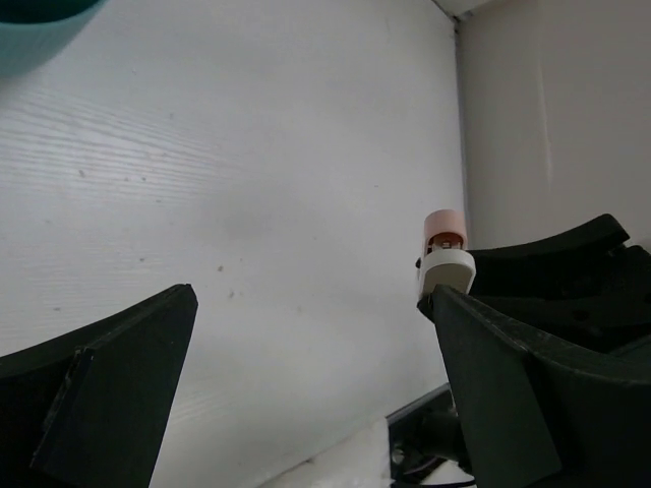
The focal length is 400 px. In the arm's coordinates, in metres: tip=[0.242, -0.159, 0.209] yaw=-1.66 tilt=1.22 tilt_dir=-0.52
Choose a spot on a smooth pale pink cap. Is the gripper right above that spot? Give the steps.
Smooth pale pink cap: at (441, 221)
Spot straight below the gripper: (106, 299)
Offset right in the image ≈ 0.084 m
Offset up in the image ≈ 0.039 m
Image right, in the arm's axes = (cos(yaw), sin(yaw)) = (cos(-1.66), sin(-1.66)) = (-0.089, -0.996)
Image up, in the arm's axes = (-sin(yaw), cos(yaw)) = (0.996, -0.089)
Move = offset right * image right + offset up * image up = 0.084 * (-0.089, -0.996) + 0.039 * (0.996, -0.089) = (0.031, -0.087) m
Goal = tip + move = (0.242, -0.159) + (0.031, -0.087) = (0.273, -0.246) m
Length of the move = sqrt(0.031^2 + (-0.087)^2) = 0.092 m
Lined up (within 0.02 m)? 0.092 >= 0.02, so no
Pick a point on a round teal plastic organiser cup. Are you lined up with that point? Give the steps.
Round teal plastic organiser cup: at (37, 27)
Spot straight below the gripper: (106, 299)
Offset right in the image ≈ -0.072 m
Offset up in the image ≈ 0.122 m
Image right, in the arm's axes = (cos(yaw), sin(yaw)) = (cos(-1.66), sin(-1.66)) = (-0.089, -0.996)
Image up, in the arm's axes = (-sin(yaw), cos(yaw)) = (0.996, -0.089)
Move = offset right * image right + offset up * image up = -0.072 * (-0.089, -0.996) + 0.122 * (0.996, -0.089) = (0.128, 0.061) m
Goal = tip + move = (0.242, -0.159) + (0.128, 0.061) = (0.370, -0.098) m
Length of the move = sqrt(0.128^2 + 0.061^2) = 0.142 m
Lined up (within 0.02 m)? 0.142 >= 0.02, so no
